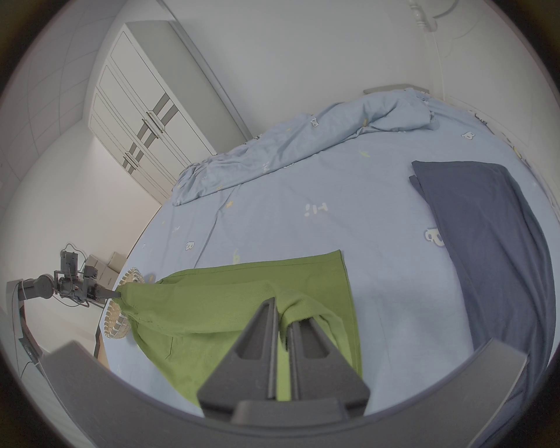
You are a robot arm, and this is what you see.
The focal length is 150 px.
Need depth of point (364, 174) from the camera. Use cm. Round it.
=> 31 cm
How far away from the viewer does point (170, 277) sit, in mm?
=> 358 mm
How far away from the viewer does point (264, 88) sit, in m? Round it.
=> 1.05 m
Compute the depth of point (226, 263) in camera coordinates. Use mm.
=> 321 mm
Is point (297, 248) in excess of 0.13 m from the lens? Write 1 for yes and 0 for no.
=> 1
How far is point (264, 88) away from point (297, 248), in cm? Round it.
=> 148 cm
